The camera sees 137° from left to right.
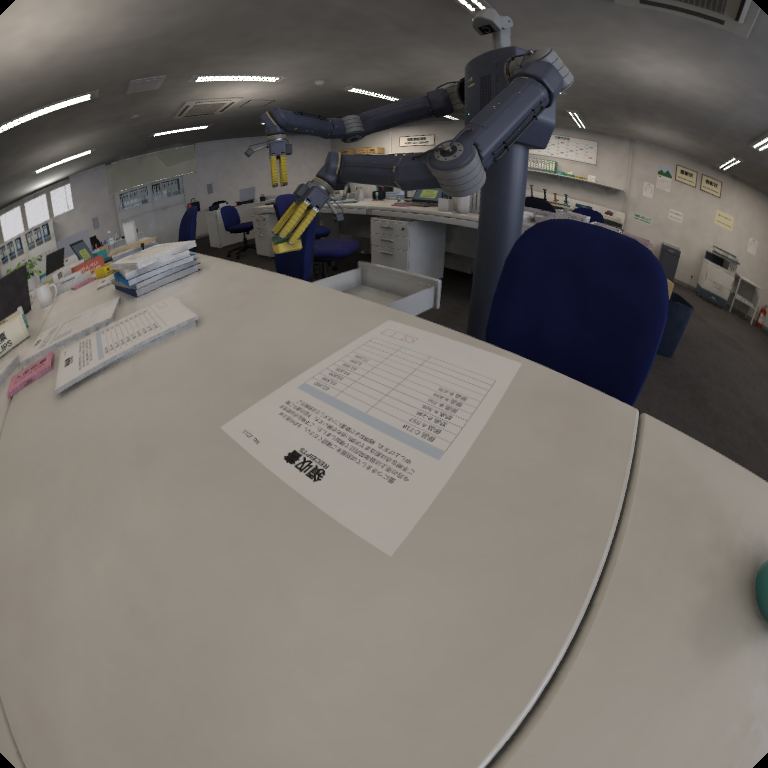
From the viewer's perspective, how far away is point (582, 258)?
1.933ft

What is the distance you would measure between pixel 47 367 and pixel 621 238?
123.9cm

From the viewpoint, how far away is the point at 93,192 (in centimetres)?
419.3

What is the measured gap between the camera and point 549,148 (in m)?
4.755

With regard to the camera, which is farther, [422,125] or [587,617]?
[422,125]

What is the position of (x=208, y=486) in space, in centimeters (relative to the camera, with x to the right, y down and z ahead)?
(-14.9, 8.7, 23.5)

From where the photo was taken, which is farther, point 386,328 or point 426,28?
point 426,28

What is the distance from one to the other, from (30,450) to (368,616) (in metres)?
0.476

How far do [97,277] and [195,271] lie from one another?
2.781 ft

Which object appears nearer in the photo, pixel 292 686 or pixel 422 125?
pixel 292 686

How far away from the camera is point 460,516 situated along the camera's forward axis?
0.719ft

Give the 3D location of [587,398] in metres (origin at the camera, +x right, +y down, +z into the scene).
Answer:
(0.242, 0.017, 0.328)

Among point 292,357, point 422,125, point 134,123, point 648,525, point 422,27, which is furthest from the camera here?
point 422,125

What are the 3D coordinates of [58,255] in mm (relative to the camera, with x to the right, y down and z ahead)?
(-2335, -922, 1307)

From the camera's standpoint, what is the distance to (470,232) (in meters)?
2.445

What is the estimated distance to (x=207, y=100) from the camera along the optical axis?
285.2 cm

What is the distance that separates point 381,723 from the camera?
0.103 metres

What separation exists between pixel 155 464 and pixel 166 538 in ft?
0.291

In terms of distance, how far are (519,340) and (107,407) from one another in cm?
84.2

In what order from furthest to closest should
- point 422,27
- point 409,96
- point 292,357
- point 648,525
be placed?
1. point 409,96
2. point 422,27
3. point 292,357
4. point 648,525

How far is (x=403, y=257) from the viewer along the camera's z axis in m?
2.345

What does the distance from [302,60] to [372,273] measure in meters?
3.605

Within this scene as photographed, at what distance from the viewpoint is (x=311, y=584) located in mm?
176
